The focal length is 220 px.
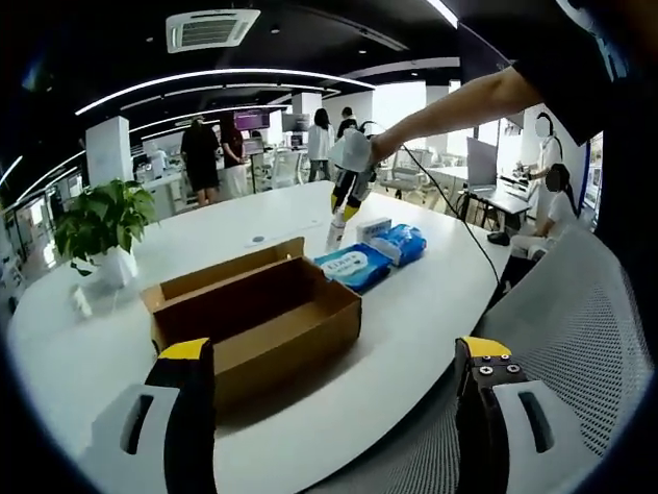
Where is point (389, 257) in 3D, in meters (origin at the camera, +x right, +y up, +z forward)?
(0.140, -0.025, 0.494)

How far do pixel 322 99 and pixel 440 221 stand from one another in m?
7.66

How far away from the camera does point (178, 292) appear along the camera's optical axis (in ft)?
1.28

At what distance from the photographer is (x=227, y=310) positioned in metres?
0.33

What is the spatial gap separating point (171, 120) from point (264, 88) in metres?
2.93

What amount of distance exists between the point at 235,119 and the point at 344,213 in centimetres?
318.5

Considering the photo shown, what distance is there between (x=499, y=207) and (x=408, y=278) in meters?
0.59

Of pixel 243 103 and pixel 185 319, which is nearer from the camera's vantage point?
pixel 185 319

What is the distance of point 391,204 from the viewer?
956mm

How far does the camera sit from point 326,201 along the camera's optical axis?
99.6 cm

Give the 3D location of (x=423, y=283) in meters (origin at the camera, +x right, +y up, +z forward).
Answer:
(0.209, -0.083, 0.453)

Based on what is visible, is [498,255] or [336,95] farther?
[336,95]

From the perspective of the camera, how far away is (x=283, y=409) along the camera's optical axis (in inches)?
8.93

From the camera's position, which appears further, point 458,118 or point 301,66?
point 301,66

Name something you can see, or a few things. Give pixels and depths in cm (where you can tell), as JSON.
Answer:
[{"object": "shoe box", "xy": [255, 315], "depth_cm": 36.3}, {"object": "white table", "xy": [411, 310], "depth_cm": 38.7}, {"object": "clear bottle", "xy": [335, 231]}, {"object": "potted plant", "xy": [104, 226]}]

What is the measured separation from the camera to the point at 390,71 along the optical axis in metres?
3.93

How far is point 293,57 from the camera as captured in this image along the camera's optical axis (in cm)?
338.9

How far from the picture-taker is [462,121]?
0.28m
